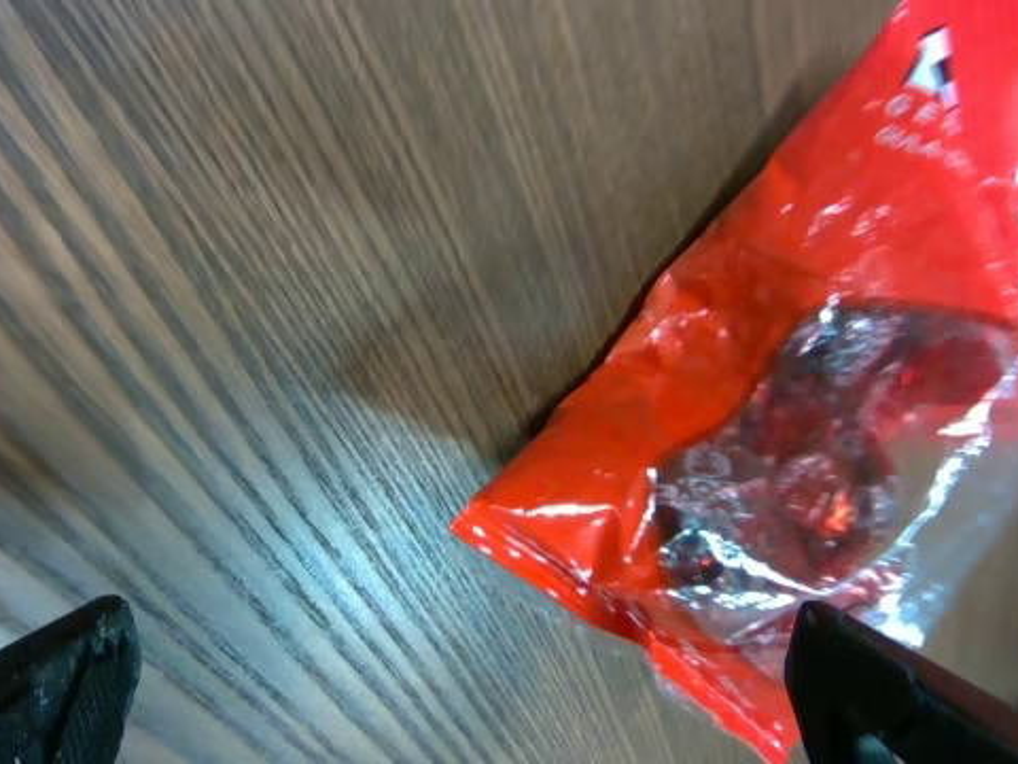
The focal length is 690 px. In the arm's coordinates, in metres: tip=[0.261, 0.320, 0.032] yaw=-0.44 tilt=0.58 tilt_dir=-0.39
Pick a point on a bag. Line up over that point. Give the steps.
Bag: pixel (796, 446)
Where the gripper would land: (341, 496)
Gap right in the picture ≈ 0.075 m
Gap up in the picture ≈ 0.008 m
Picture right, in the arm's axes = (cos(yaw), sin(yaw)) = (cos(-0.44), sin(-0.44)) = (0.905, -0.426)
Picture up, in the arm's axes = (-sin(yaw), cos(yaw)) = (0.426, 0.905)
Move = gap right * picture right + gap up * picture up = 0.075 * (0.905, -0.426) + 0.008 * (0.426, 0.905) = (0.071, -0.025) m
New position = tip + move = (0.261, 0.320) + (0.071, -0.025) = (0.332, 0.295) m
Distance to move = sqrt(0.071^2 + (-0.025)^2) = 0.075 m
Lined up before the move (within 0.02 m)? 0.075 >= 0.02, so no
